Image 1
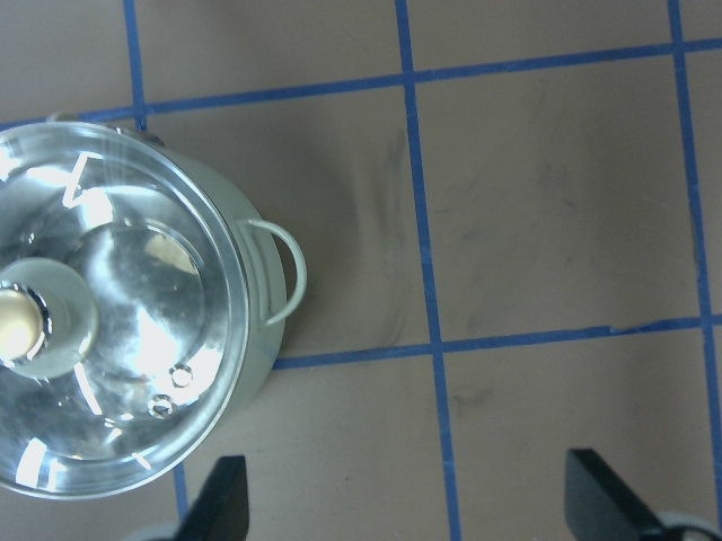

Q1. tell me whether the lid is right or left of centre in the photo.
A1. left

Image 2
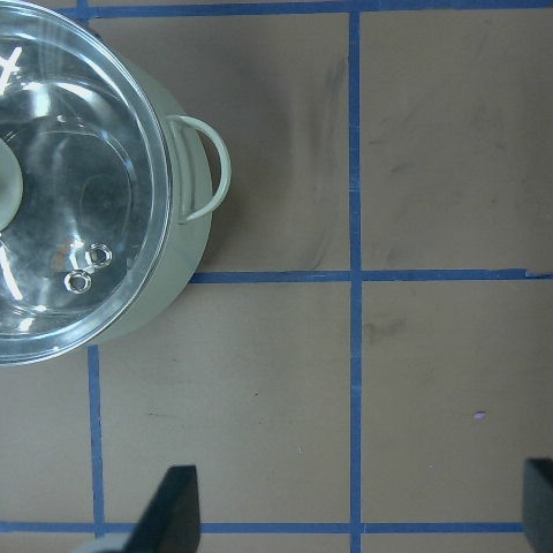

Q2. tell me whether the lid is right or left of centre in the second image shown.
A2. left

